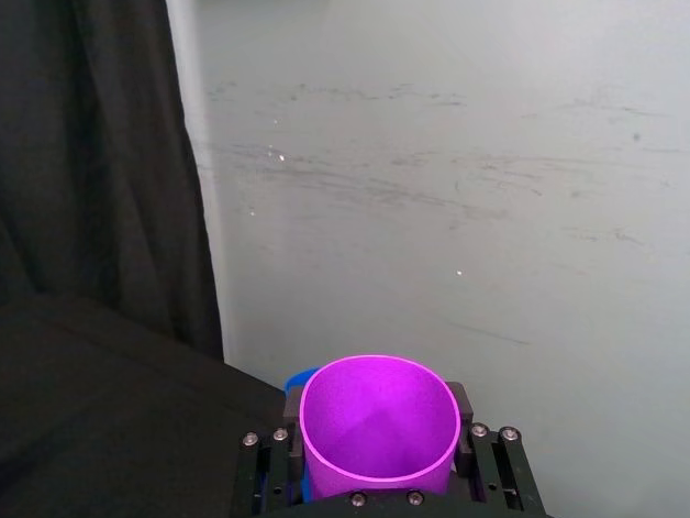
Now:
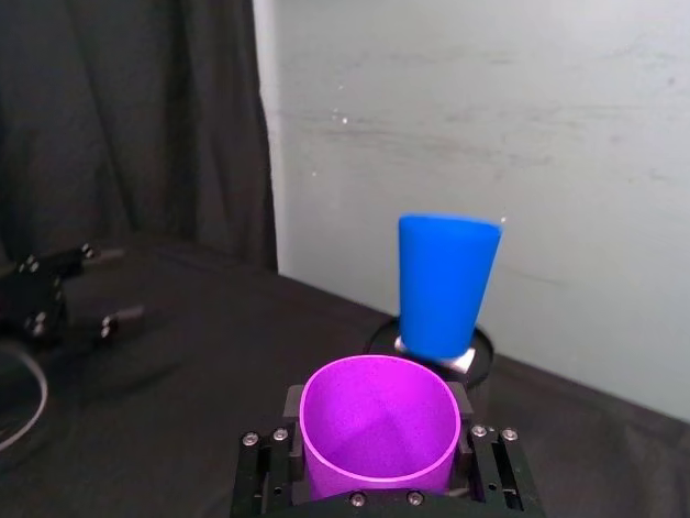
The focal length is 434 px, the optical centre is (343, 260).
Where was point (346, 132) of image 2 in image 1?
[285, 171]
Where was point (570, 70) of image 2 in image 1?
[527, 118]
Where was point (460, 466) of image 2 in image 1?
on the gripper
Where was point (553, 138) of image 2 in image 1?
[510, 189]
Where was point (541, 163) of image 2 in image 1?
[498, 216]
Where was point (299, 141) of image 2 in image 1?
[233, 177]
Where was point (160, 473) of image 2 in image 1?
out of view
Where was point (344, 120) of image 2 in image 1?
[281, 157]
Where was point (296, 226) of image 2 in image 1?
[235, 267]
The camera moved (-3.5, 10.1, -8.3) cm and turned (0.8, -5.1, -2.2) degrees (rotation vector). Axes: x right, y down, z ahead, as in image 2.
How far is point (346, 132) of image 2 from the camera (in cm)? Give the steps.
In image 1: (285, 171)
Lens distortion: small
Without the rotation = (285, 171) rotated by (-0.8, 5.1, 2.2) degrees = (327, 177)
Parallax in y = 177 - 132 = 45 px
Pixels from centre = 177 - 260 = -83 px
Depth = (focal length * move down - pixels from centre * move ahead) / parallax = (434 * 10.1 - (-83) * (-8.3)) / 45 = (4383.4 - 688.9) / 45 = 3694.5 / 45 = 82.1 cm
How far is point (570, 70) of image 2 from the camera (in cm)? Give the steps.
In image 1: (527, 118)
Lens distortion: small
Without the rotation = (527, 118) rotated by (-0.8, 5.1, 2.2) degrees = (579, 127)
Parallax in y = 127 - 70 = 57 px
Pixels from centre = 127 - 260 = -133 px
Depth = (focal length * move down - pixels from centre * move ahead) / parallax = (434 * 10.1 - (-133) * (-8.3)) / 57 = (4383.4 - 1103.9) / 57 = 3279.5 / 57 = 57.5 cm
